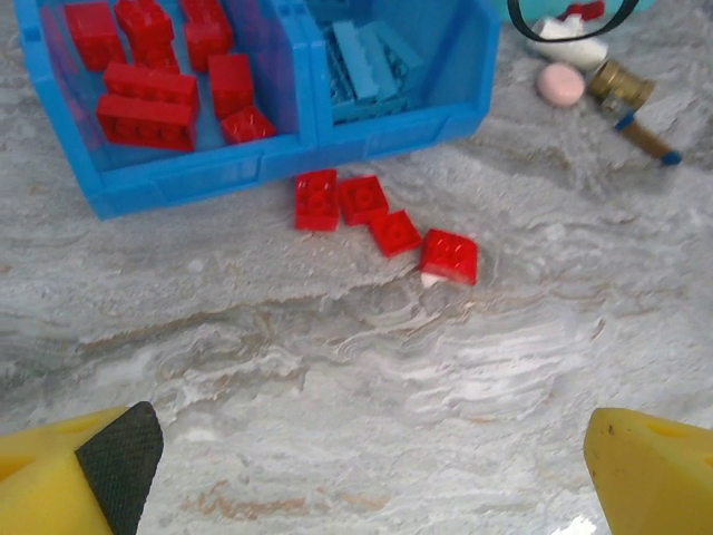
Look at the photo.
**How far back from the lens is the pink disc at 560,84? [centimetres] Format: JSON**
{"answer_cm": 45.1}

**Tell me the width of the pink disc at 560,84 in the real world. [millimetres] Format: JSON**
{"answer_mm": 51}

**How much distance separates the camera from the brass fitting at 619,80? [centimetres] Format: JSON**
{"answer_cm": 45.5}

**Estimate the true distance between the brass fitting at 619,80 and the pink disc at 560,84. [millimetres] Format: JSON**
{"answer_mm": 64}

